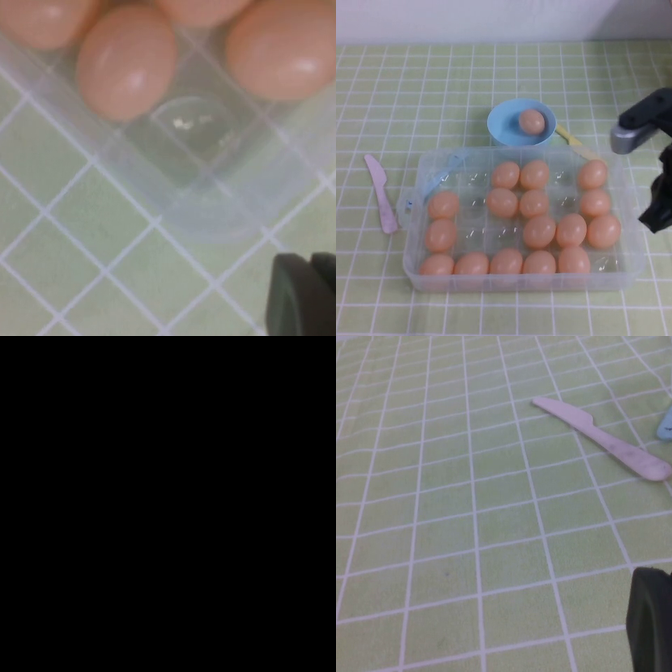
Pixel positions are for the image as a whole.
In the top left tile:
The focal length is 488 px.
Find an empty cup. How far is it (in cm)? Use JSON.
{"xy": [191, 135], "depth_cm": 26.2}
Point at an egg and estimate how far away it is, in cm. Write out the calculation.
Position in the image: (125, 62)
Edge pixels: (87, 34), (168, 85)
Apparent size = √((168 − 87)² + (85 − 34)²) = 96 px
True size ≈ 4.5 cm
Distance from the camera = focal length × true size / apparent size = 488 × 4.5 / 96 = 22.9 cm
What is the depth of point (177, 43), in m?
0.246
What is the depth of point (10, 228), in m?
0.288
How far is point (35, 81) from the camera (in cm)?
25.5
